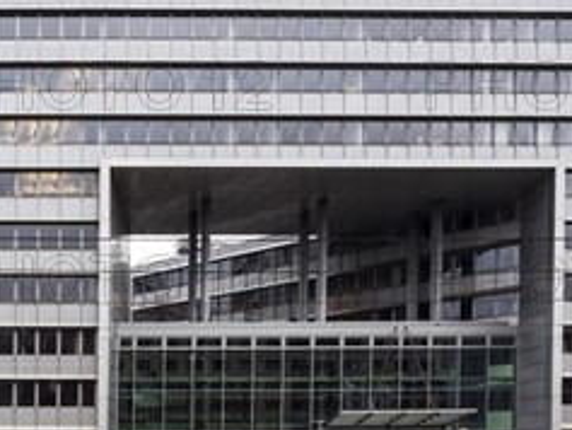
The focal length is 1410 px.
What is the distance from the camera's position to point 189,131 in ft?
211

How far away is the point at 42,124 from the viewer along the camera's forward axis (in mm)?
63775

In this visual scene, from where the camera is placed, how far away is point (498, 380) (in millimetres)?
69789

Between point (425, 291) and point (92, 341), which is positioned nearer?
point (92, 341)

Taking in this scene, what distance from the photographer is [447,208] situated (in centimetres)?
7575

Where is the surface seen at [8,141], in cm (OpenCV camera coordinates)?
(-1272, -336, 6369)

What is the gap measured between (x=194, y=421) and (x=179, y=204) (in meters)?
13.2

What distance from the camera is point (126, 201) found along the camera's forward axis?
74.1m

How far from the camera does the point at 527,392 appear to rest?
2733 inches

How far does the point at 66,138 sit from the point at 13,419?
13.1 m

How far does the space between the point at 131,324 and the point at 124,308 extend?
4.48 metres

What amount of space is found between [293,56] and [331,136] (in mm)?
4120

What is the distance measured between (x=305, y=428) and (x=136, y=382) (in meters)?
8.33

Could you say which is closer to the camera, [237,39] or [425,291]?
[237,39]

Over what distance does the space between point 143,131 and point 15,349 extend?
38.2 ft

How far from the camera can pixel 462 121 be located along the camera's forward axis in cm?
6587

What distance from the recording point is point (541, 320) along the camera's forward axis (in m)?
67.8

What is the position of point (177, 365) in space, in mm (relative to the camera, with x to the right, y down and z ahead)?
(-5207, 7214, 67438)

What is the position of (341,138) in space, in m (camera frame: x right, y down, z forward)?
(2.53, -3.50, 64.79)

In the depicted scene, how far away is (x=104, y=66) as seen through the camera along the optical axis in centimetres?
6449
